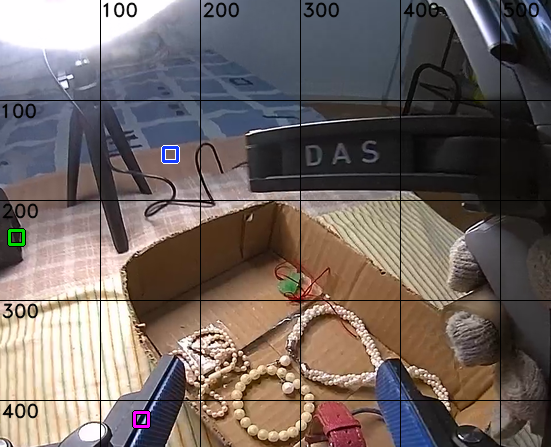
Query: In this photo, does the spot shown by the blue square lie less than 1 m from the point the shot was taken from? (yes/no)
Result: yes
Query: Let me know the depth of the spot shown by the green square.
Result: About 0.321 m.
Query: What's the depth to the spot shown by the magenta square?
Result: It's roughly 0.078 m from the lens.
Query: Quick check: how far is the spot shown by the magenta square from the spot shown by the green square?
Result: About 0.355 m.
